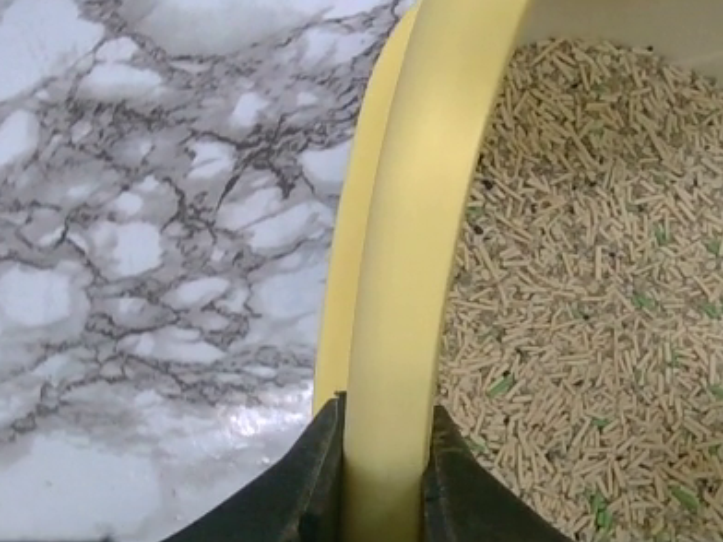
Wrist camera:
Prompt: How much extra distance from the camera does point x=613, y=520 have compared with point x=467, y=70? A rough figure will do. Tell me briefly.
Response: Estimated 101 millimetres.

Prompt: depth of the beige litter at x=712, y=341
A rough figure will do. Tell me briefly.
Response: Roughly 228 millimetres.

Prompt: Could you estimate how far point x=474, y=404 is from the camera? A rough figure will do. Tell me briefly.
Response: Maybe 219 millimetres.

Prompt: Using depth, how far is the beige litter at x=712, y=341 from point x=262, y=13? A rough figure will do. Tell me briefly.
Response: Approximately 207 millimetres.

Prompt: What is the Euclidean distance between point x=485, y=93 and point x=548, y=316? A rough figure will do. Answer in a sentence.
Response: They're about 130 millimetres apart.

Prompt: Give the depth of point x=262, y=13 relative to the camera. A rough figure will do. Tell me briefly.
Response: Somewhere near 293 millimetres.

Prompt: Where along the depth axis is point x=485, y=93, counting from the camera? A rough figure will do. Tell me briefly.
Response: 114 millimetres or so.

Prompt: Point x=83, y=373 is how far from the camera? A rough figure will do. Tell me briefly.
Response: 283 millimetres from the camera.

